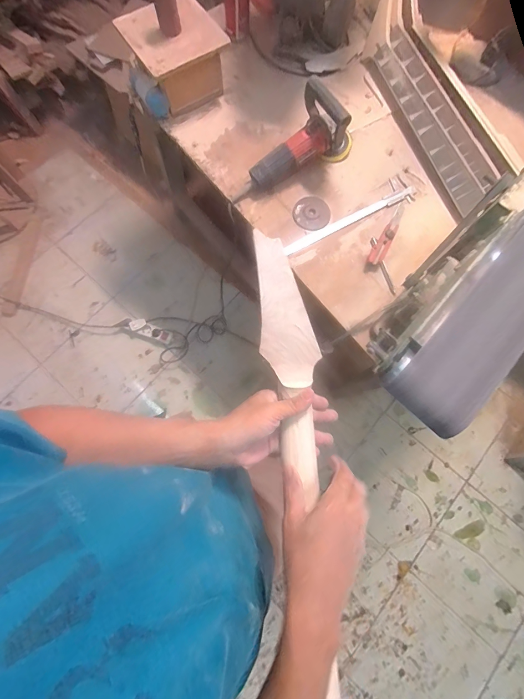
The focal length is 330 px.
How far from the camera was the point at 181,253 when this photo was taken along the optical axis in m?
1.446

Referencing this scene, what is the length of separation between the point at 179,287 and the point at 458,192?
3.486 feet

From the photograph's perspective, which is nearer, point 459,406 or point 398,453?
point 459,406

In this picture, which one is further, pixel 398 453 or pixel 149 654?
pixel 398 453

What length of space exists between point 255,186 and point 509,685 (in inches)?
70.25

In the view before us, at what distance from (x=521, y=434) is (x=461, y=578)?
1.908 feet

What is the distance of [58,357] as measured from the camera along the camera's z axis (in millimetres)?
1385

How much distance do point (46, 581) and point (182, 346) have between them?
1227mm

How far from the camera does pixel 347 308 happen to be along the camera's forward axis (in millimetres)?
717

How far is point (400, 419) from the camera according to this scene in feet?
4.404

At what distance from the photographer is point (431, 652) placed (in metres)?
1.190

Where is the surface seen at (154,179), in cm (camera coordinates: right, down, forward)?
(-50.0, -80.3, 149.3)

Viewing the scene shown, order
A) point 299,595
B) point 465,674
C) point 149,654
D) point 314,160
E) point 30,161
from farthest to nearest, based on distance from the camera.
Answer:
1. point 30,161
2. point 465,674
3. point 314,160
4. point 299,595
5. point 149,654

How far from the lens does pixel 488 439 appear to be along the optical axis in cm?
132.3

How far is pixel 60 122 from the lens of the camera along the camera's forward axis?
1.622m

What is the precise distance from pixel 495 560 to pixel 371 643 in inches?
20.89

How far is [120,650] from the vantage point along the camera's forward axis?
20.1cm

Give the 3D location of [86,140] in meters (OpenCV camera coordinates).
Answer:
(-0.866, -1.043, 1.566)

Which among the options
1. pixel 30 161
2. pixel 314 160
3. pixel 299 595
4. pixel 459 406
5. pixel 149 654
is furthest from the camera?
pixel 30 161

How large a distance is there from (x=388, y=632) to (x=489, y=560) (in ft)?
1.458

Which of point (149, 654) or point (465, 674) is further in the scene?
point (465, 674)

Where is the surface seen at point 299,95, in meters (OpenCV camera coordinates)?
(0.097, -0.651, 0.796)

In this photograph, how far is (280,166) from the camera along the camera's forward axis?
0.719 m
